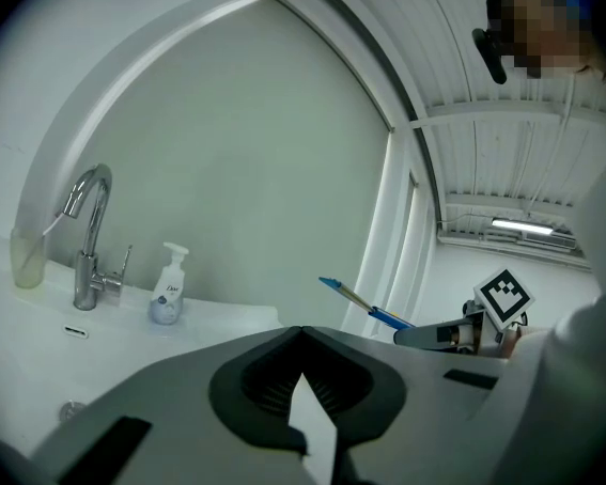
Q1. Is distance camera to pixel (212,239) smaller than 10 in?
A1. No

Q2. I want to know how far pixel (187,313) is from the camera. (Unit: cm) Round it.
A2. 32 cm

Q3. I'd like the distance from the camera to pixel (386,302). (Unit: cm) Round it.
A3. 171 cm

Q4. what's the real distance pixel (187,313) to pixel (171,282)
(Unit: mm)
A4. 116 mm

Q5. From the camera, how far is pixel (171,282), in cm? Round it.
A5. 26 cm

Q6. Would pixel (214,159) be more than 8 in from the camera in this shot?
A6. Yes

